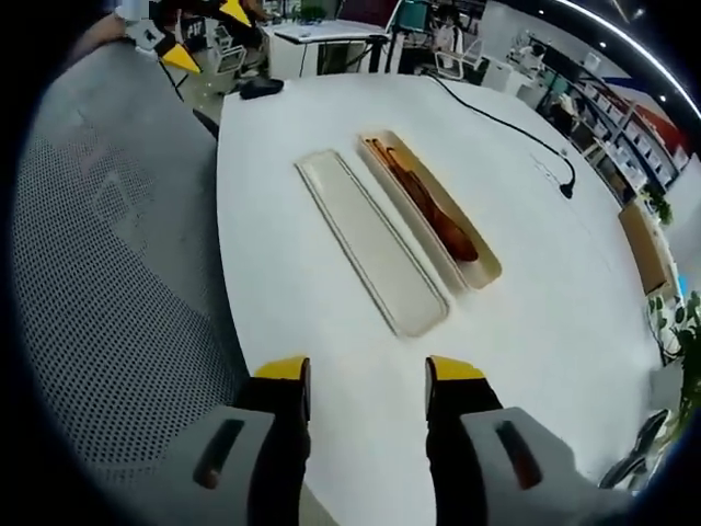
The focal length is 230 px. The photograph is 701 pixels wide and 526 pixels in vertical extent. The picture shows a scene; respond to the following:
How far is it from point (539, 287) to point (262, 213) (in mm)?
331

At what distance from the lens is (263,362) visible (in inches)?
6.21

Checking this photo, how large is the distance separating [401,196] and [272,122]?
0.259 meters

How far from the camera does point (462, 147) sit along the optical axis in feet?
1.104

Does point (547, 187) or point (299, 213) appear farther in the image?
point (547, 187)

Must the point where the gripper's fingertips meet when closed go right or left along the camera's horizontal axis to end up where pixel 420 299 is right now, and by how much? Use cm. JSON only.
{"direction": "right", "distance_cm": 4.0}

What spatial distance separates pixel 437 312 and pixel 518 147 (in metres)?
0.466

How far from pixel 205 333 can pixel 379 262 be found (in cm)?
17.1

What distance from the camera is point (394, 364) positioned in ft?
0.553

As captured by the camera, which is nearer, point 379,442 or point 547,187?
point 379,442

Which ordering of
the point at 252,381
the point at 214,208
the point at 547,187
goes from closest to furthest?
1. the point at 252,381
2. the point at 214,208
3. the point at 547,187

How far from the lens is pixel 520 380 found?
164 millimetres

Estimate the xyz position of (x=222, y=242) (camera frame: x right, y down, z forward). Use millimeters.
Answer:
(-140, -15, 204)

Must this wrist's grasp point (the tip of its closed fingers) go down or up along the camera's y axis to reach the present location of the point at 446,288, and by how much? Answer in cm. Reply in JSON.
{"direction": "up", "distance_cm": 2.6}

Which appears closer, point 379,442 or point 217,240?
point 379,442

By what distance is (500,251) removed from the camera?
0.774ft

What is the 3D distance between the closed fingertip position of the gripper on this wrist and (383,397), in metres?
0.059

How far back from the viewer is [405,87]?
0.461m

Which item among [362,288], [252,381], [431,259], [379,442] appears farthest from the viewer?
[431,259]

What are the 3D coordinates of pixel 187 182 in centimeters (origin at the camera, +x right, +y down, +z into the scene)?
(-20.7, -9.0, 20.9)

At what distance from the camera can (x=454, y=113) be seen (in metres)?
0.413

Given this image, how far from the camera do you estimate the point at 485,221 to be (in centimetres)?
25.5

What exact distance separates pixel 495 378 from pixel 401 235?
0.558ft

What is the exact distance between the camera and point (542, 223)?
27.6 centimetres

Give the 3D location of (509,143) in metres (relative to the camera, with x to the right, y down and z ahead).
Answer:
(0.333, -0.258, 0.395)

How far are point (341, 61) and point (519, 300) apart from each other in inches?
113.46

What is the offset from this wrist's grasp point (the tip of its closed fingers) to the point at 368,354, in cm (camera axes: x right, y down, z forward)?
(-0.6, 2.1, 4.3)
